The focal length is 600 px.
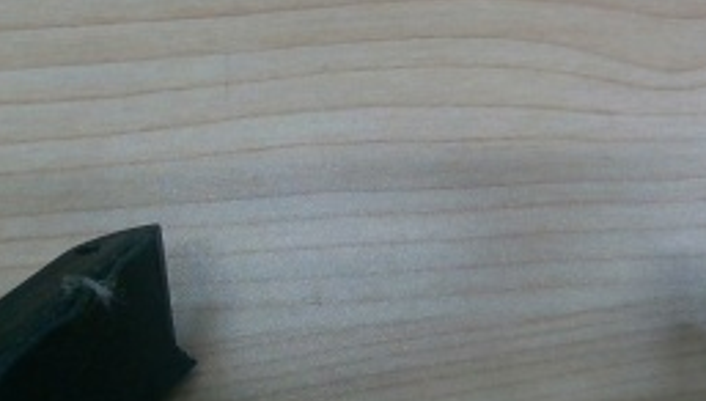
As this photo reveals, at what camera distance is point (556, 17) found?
12.8cm

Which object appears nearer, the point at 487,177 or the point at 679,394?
the point at 679,394

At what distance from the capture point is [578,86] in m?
0.119

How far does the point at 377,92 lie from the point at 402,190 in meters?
0.023

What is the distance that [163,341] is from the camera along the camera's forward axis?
0.276ft

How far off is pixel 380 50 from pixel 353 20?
10 mm

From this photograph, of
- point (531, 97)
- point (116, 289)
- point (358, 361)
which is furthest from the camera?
point (531, 97)

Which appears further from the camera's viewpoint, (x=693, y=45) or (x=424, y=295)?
(x=693, y=45)

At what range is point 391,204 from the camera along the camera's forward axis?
10.9cm

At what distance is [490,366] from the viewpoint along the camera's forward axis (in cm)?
9.4

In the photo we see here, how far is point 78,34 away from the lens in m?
0.134

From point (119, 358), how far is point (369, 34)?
8.4 centimetres

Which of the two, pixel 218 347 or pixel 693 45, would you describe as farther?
pixel 693 45

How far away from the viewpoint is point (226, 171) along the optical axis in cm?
11.5

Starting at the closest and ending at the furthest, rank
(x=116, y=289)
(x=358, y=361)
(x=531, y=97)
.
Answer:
1. (x=116, y=289)
2. (x=358, y=361)
3. (x=531, y=97)

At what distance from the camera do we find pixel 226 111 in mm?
122

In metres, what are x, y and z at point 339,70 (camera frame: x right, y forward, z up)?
(-0.003, 0.125, 0.027)

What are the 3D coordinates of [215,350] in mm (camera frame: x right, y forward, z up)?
(-22, 99, -25)

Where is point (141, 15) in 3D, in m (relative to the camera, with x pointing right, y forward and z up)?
(-0.045, 0.135, 0.040)

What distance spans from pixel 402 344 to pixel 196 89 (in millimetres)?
67

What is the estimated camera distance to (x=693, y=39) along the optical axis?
12.2 centimetres

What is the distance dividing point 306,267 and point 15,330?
0.165ft

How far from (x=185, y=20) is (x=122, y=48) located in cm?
1.4
